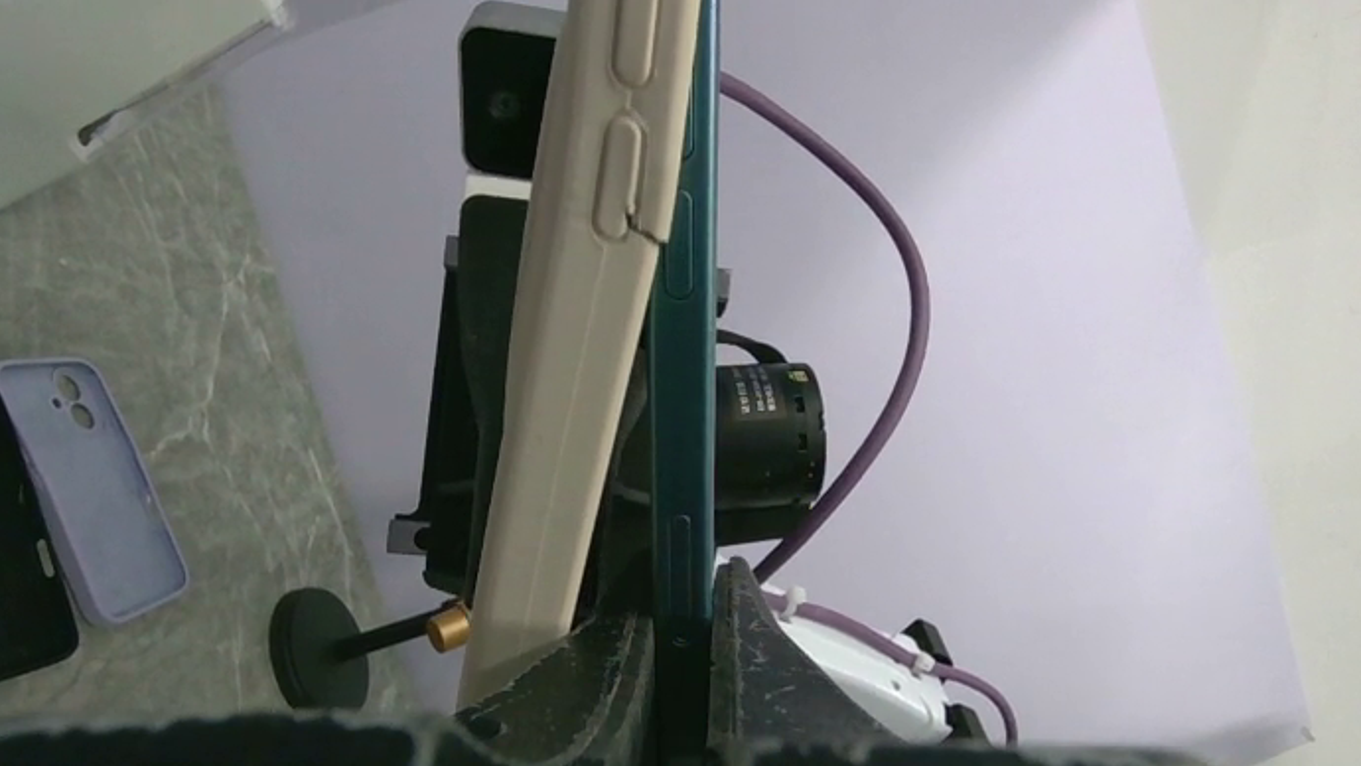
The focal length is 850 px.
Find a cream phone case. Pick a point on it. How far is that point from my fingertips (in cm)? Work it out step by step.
Where the fingertips would meet: pixel (696, 567), depth ≈ 14.9 cm
Cream phone case: pixel (620, 81), depth ≈ 8.6 cm
Forward = object depth − fingertip depth = 8.6 − 14.9 = -6.3 cm
Right of the fingertips ≈ -0.5 cm
Down from the fingertips ≈ -5.6 cm
Distance = √(forward² + right² + down²) = √((-6.3)² + (-0.5)² + (-5.6)²) = 8.4 cm
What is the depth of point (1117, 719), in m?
0.888
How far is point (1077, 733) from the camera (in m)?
0.885
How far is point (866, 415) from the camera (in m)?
0.837
